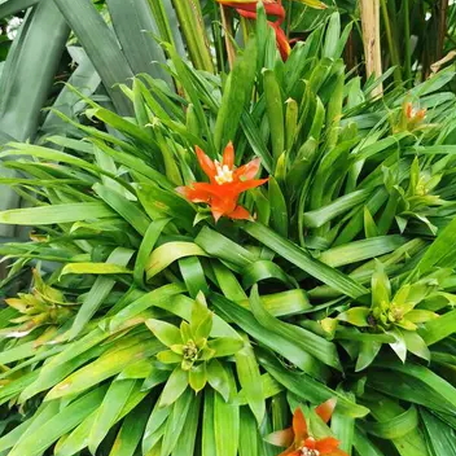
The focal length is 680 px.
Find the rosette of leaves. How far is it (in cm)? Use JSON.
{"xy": [194, 354], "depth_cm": 67.9}
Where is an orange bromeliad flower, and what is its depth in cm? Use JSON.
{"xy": [307, 452], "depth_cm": 65.4}
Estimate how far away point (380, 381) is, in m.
0.742
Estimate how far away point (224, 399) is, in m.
0.673
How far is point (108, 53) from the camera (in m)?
1.098
